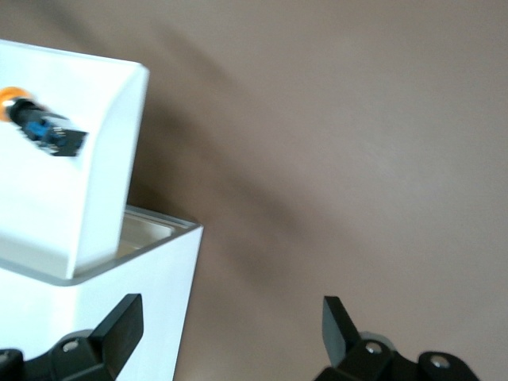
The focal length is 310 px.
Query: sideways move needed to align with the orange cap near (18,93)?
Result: The lateral offset of the orange cap near (18,93) from the gripper fingertips is 22.7 cm to the left.
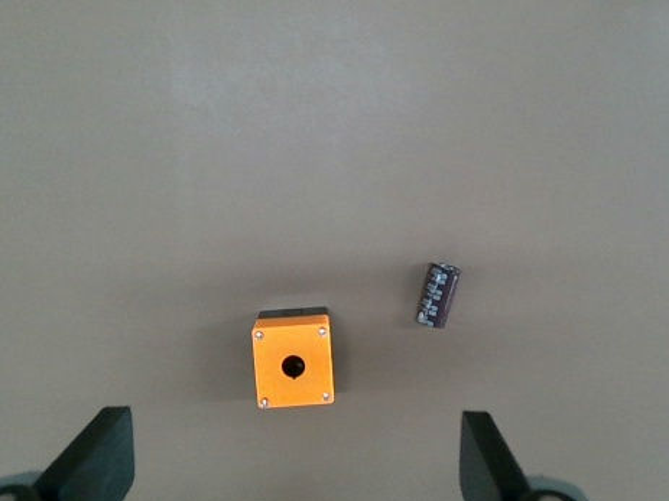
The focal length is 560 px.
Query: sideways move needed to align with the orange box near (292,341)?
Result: The lateral offset of the orange box near (292,341) from the gripper fingertips is 2.9 cm to the left.
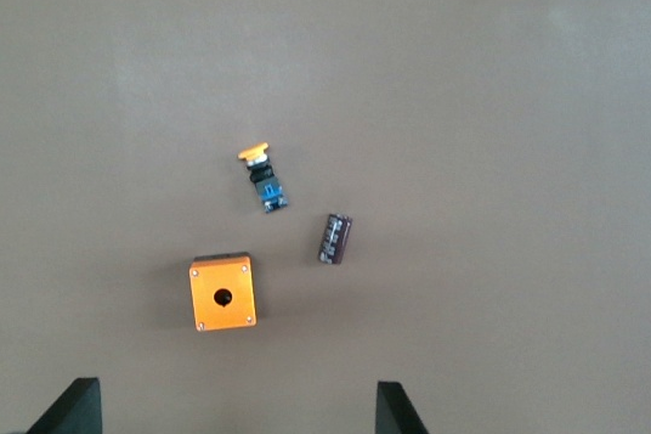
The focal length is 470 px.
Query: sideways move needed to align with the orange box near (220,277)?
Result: The lateral offset of the orange box near (220,277) from the gripper fingertips is 4.8 cm to the left.
